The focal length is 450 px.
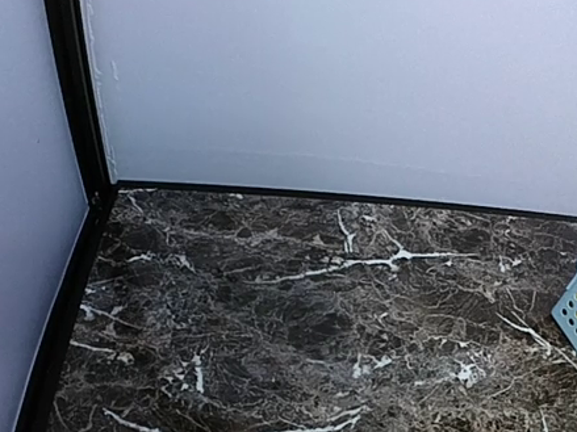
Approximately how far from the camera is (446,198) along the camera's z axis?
24.43 inches

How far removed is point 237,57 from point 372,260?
0.27 m

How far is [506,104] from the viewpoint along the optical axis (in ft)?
1.70

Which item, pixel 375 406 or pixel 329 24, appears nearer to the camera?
pixel 375 406

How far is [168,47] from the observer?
0.47m

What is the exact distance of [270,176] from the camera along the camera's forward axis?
59.1 centimetres

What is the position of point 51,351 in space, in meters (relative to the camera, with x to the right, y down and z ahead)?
(-0.231, 0.133, 0.386)

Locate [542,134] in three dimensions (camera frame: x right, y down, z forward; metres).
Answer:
(0.349, -0.112, 0.547)

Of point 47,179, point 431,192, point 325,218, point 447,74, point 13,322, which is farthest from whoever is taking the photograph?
point 431,192

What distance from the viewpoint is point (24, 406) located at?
34.6 cm

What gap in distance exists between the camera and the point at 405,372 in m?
0.41

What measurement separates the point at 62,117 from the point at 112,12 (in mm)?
137

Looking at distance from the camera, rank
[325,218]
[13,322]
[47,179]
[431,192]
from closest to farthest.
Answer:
[13,322]
[47,179]
[325,218]
[431,192]

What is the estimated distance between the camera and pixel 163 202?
0.54 metres

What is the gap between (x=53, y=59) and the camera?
1.415 ft

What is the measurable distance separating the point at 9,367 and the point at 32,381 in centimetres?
2.8

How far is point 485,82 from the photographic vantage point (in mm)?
498

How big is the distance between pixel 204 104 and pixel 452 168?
33.6 cm

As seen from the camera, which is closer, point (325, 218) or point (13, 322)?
point (13, 322)

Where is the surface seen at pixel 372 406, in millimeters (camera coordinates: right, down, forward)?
(80, 172, 384)

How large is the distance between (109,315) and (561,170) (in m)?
0.63

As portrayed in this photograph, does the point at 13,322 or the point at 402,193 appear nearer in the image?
the point at 13,322

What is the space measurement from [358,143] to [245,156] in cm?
14.4
